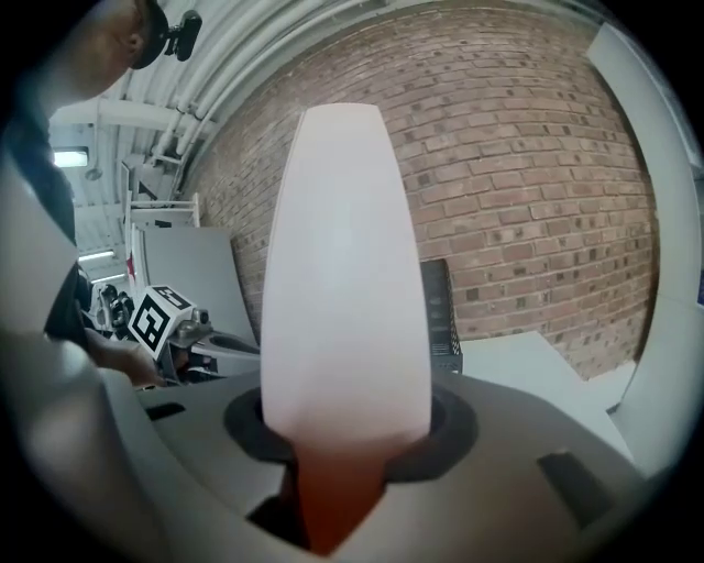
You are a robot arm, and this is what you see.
Prompt: What's the distance between the surface at x=400, y=159 and the surface at x=394, y=135? (in inches) Digits only.
Response: 4.2

Prompt: Compare the depth of the surface at x=400, y=159 and the surface at x=257, y=284; which is closer to the camera?
Response: surface at x=400, y=159

Prompt: What is the true 3D distance from the surface at x=465, y=275 to the surface at x=470, y=173? (in inches) Digits only.
Response: 13.4

Prompt: Between the surface at x=470, y=173 and the surface at x=213, y=200, which is nearer the lens?
Response: surface at x=470, y=173

Prompt: Distance from the surface at x=257, y=284 to the surface at x=317, y=279? (in inches) Digits only.
Response: 40.6

